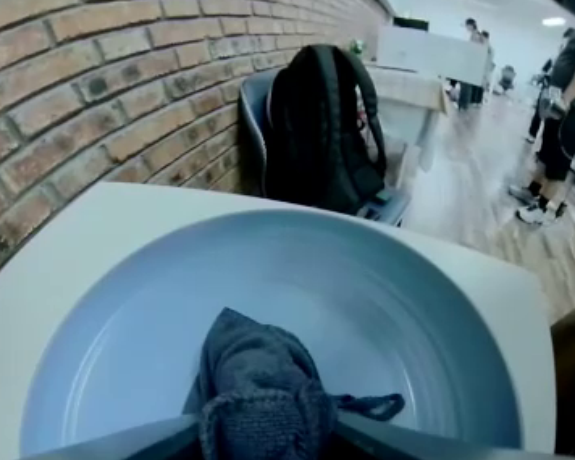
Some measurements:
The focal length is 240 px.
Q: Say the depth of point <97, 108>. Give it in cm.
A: 35.3 cm
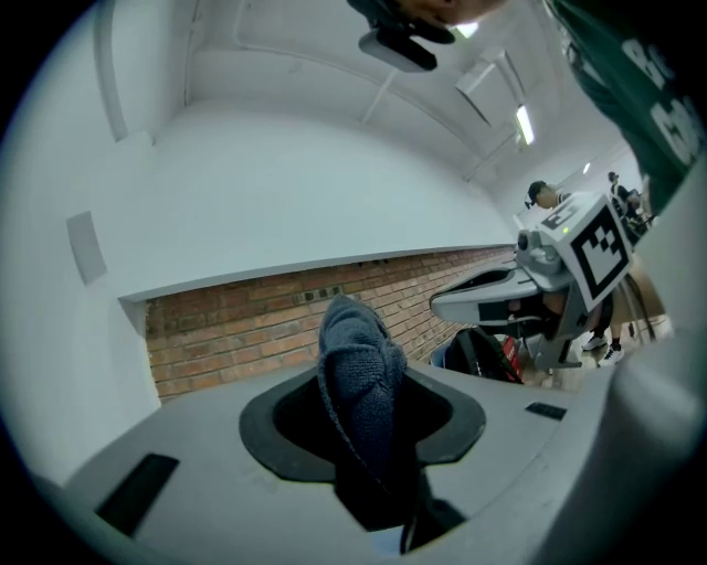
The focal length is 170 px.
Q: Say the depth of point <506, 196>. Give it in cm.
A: 284.5 cm
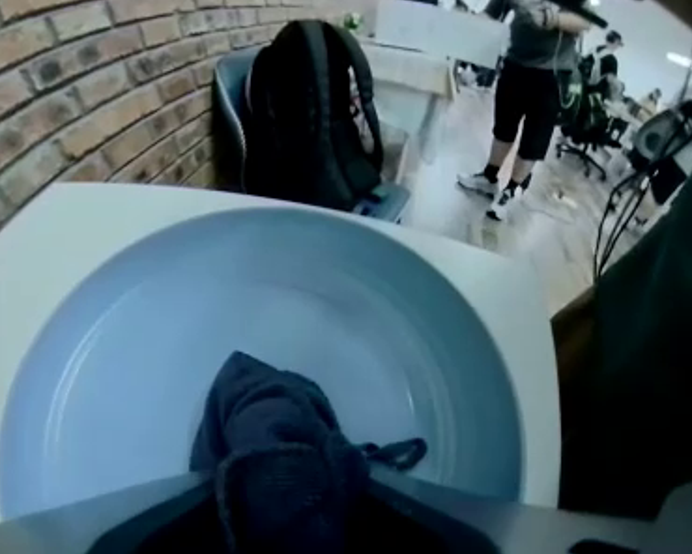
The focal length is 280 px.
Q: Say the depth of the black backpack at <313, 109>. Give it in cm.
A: 60.8 cm
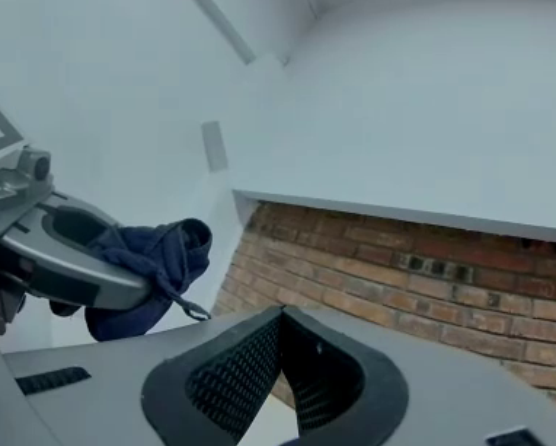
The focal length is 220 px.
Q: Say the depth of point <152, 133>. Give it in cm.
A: 72.4 cm
